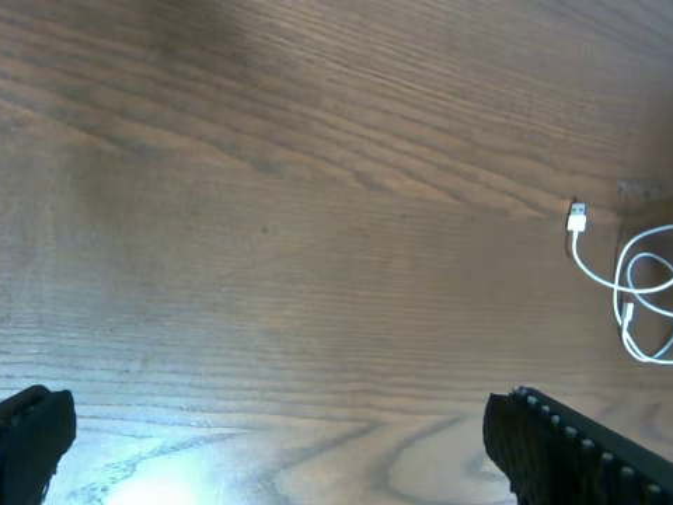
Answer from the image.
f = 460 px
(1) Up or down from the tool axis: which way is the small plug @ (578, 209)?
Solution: down
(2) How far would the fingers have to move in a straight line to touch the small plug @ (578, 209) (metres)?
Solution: 0.449m
